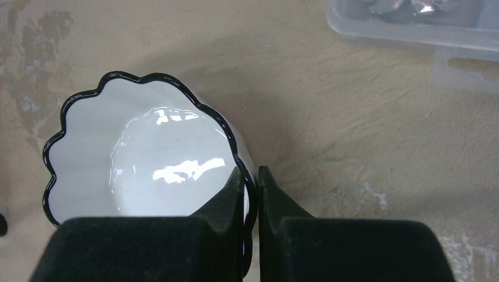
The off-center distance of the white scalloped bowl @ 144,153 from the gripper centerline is 7 cm to the left.
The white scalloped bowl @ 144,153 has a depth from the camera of 18 cm.
